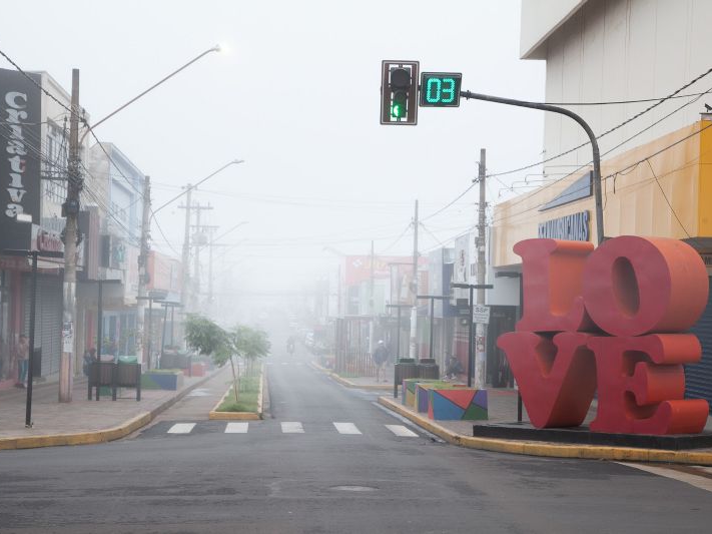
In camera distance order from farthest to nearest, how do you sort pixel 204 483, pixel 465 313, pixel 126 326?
pixel 126 326
pixel 465 313
pixel 204 483

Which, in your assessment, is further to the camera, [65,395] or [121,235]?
[121,235]

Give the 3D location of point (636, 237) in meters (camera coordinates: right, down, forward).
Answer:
(4.72, -0.49, 17.91)

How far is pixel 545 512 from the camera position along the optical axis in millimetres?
11343

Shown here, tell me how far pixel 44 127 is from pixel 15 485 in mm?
24229

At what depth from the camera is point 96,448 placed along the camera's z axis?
18.3 m

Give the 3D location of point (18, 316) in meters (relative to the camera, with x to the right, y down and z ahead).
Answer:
(-11.60, 1.69, 36.84)

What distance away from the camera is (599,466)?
55.0ft

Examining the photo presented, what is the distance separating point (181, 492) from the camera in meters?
12.2

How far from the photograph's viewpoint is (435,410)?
25.9 meters

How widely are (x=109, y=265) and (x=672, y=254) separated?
3031cm

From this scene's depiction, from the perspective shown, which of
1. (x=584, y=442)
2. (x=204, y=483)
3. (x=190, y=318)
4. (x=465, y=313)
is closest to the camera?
(x=204, y=483)

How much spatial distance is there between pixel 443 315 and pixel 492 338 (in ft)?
17.8

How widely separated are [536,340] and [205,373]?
4134cm

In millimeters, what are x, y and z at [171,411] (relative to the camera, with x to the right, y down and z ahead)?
(-5101, 3993, 29614)

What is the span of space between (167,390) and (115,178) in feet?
66.6

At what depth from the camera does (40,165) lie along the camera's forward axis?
32076 millimetres

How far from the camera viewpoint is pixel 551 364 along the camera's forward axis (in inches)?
814

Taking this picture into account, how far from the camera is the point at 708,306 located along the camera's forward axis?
24.0m

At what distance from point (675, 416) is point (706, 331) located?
21.7 feet

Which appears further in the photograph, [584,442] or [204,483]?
[584,442]

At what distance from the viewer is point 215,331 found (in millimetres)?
32557

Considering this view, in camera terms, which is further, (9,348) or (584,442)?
(9,348)
